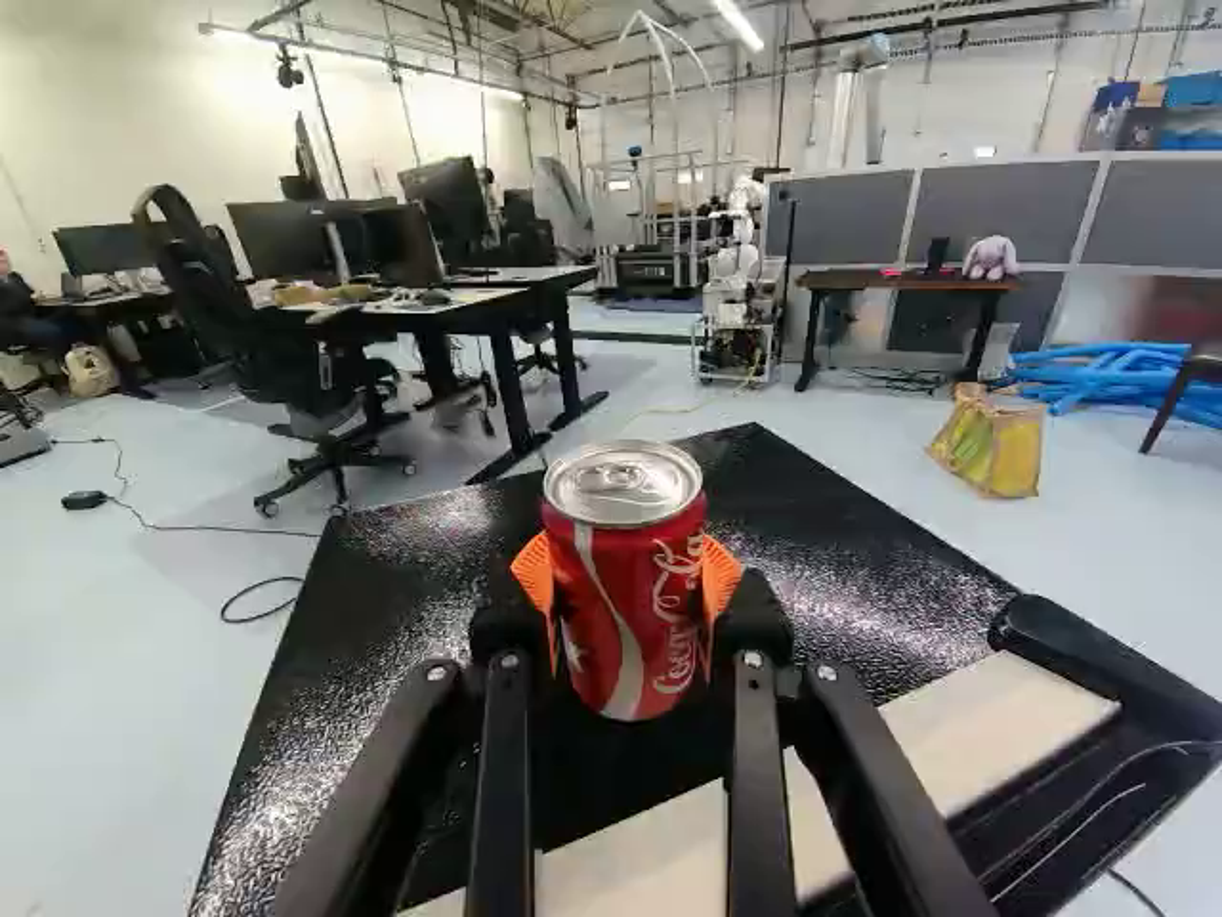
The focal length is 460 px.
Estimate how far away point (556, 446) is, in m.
2.348
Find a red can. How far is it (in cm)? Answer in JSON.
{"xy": [623, 595], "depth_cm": 15.9}
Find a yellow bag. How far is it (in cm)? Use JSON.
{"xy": [993, 442], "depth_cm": 175.1}
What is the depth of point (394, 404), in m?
3.078
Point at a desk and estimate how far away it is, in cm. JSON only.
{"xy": [896, 285], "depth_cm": 244.1}
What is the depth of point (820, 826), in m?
0.193
